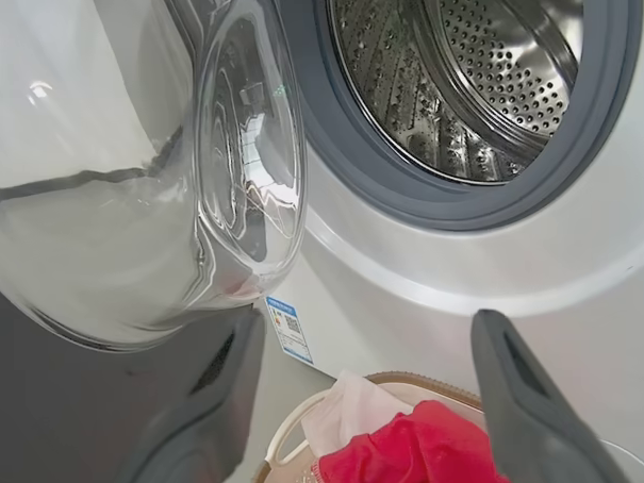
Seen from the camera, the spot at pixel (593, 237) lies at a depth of 38.2 centimeters.
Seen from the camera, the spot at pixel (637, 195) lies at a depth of 34.6 centimeters.
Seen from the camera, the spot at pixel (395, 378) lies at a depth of 56.1 centimeters.
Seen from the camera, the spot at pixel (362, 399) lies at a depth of 53.9 centimeters.
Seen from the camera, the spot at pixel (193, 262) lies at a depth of 32.3 centimeters.
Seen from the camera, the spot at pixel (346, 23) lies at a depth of 59.1 centimeters.
